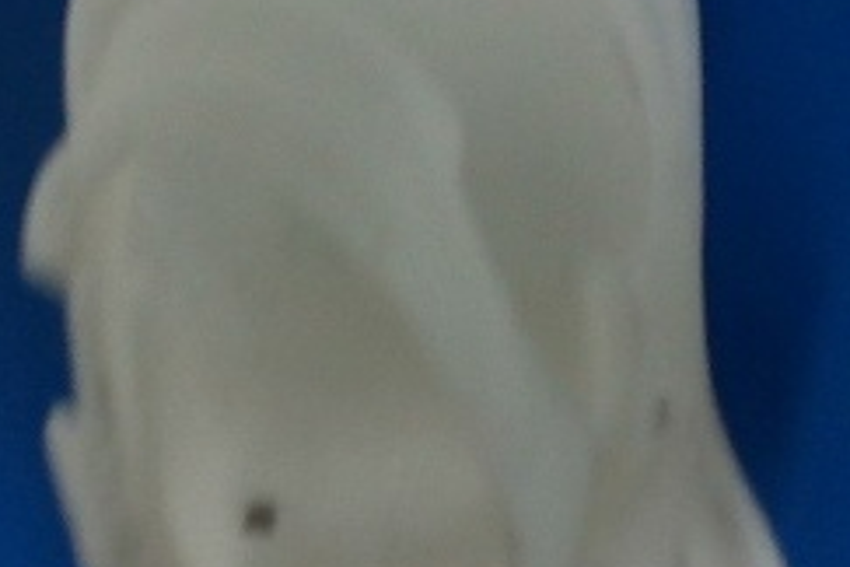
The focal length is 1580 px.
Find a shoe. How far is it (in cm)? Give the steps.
Location: (400, 330)
Edges: (65, 308), (702, 293)
Span in pixels = sqrt((702 - 65)^2 + (308 - 293)^2) = 637 px
True span ≈ 5.3 cm
Depth = focal length * true span / span in pixels = 1580 * 5.3 / 637 = 13.1 cm
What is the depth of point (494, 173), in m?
0.124
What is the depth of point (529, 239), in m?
0.126
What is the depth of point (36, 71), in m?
0.134
